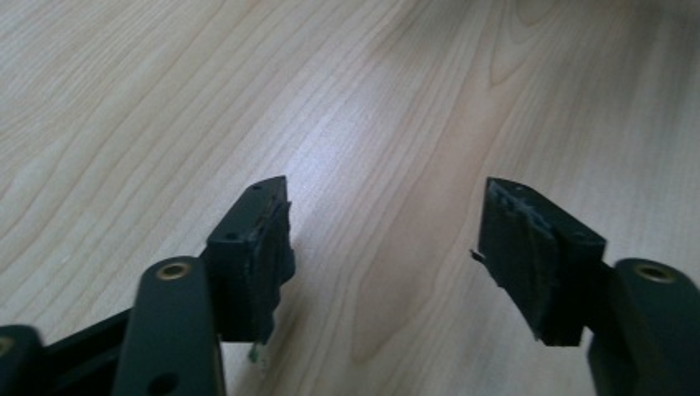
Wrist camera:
Which is nearest the camera out of the point at <85, 279> and the point at <193, 281>? point at <193, 281>
What's the camera depth reading for the point at <659, 218>, in mm? Roughly is fine. Just the number. 140
How far do you reckon the point at <659, 218> is from the point at <85, 279>, in mm? Roughly is fine. Just the number. 208
How far does the camera sit from the point at <563, 142>, in mm? Roughly is fine. Just the number. 150
I'd like the distance from the camera to the point at <198, 188>. (in mm) Roughly is fine. Just the number. 127
Estimate the true distance between the point at <227, 111> and the point at <103, 276>. (in mm) Roughly is fine. Just the number. 71
Distance of the point at <227, 111> from the lens, in mm? Roughly is fine. Just the number. 140
how far away is the point at <103, 276> from the camera in this shot
(in mm) Roughly is fine. Just the number. 113
